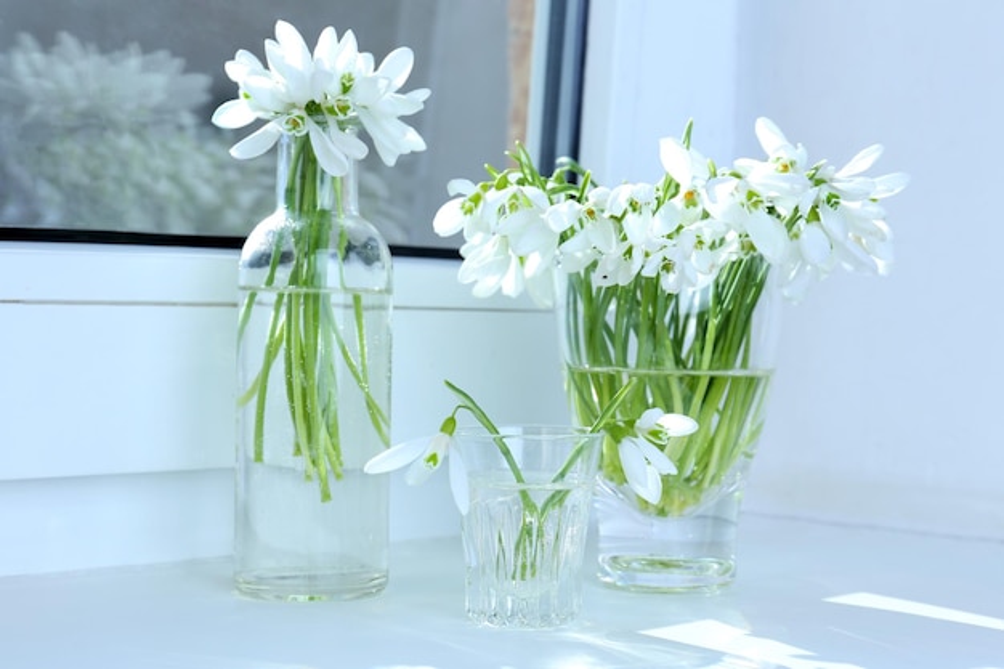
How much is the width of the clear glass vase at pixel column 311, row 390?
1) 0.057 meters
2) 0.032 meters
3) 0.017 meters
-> 1
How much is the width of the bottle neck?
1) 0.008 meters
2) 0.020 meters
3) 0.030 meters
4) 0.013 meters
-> 3
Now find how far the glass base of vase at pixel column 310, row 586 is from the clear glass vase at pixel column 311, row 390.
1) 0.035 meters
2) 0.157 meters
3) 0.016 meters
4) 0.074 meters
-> 4
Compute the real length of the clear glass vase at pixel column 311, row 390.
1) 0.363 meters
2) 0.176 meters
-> 2
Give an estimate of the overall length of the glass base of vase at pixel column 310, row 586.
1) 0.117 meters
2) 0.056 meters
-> 2
